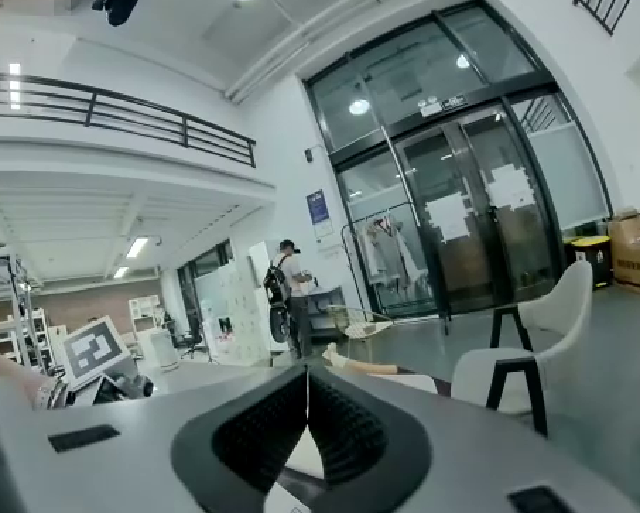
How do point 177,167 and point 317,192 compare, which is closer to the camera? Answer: Should be point 177,167.
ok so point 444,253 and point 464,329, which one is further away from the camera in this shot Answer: I'd go with point 444,253.
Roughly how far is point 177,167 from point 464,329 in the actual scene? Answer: Roughly 3.5 m in a straight line.
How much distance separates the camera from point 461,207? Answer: 2.3 m, roughly.
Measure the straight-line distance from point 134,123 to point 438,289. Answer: Roughly 4.2 m.
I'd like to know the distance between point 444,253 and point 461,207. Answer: It comes to 0.6 m.
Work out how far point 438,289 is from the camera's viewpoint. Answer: 2.5 m from the camera.
